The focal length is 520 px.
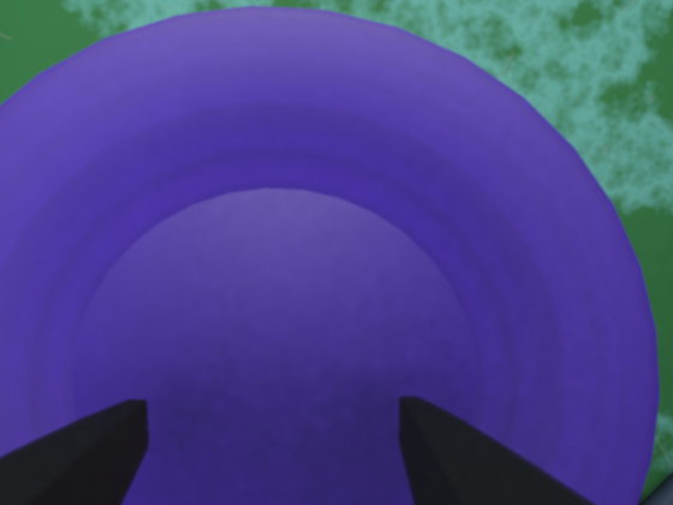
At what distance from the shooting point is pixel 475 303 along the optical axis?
17.4 centimetres

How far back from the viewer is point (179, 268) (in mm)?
167

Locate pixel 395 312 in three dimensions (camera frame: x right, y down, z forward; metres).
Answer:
(0.020, 0.020, 0.174)

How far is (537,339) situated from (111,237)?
0.141 m

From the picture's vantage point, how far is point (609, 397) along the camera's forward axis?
0.168m

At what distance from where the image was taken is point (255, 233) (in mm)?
167

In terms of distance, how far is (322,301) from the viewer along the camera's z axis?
0.172 meters

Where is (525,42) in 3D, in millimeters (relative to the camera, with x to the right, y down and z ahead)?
(61, -68, 169)

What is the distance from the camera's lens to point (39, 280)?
159 mm

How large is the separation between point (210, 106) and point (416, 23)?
0.071 meters

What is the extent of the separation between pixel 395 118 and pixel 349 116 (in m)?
0.014

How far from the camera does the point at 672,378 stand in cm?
18.8

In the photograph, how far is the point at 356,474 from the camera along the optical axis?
18.1cm

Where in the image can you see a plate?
(267,278)
